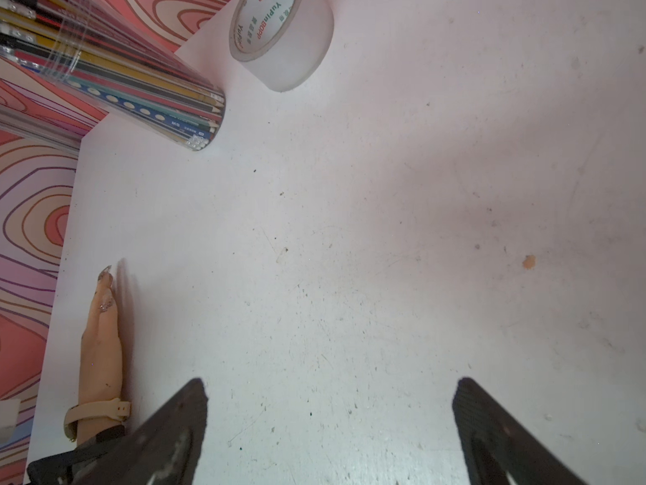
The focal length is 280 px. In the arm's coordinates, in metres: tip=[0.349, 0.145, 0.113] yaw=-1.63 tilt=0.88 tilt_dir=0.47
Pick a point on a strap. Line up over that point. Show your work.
Strap: at (113, 409)
Where the gripper would land: (421, 359)
Error right in the image: about -0.344 m
Error up in the image: about -0.073 m
Image right, in the arm's axes = (cos(yaw), sin(yaw)) = (cos(-1.63), sin(-1.63)) = (-0.059, -0.998)
Image up, in the arm's axes = (-sin(yaw), cos(yaw)) = (0.998, -0.059)
Move = error right * image right + error up * image up = -0.344 * (-0.059, -0.998) + (-0.073) * (0.998, -0.059) = (-0.053, 0.348) m
Target = tip + move = (0.349, 0.145) + (-0.053, 0.348) = (0.296, 0.493) m
Distance to move = sqrt((-0.053)^2 + 0.348^2) = 0.352 m
Lined up before moving (within 0.02 m)? 0.352 >= 0.02, so no
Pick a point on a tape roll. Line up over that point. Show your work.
Tape roll: at (269, 12)
Where the gripper would land: (421, 359)
Error right in the image: about -0.125 m
Error up in the image: about 0.308 m
Image right, in the arm's axes = (cos(yaw), sin(yaw)) = (cos(-1.63), sin(-1.63)) = (-0.059, -0.998)
Image up, in the arm's axes = (-sin(yaw), cos(yaw)) = (0.998, -0.059)
Move = error right * image right + error up * image up = -0.125 * (-0.059, -0.998) + 0.308 * (0.998, -0.059) = (0.315, 0.107) m
Target = tip + move = (0.349, 0.145) + (0.315, 0.107) = (0.664, 0.252) m
Distance to move = sqrt(0.315^2 + 0.107^2) = 0.333 m
Lined up before moving (within 0.02 m)? 0.333 >= 0.02, so no
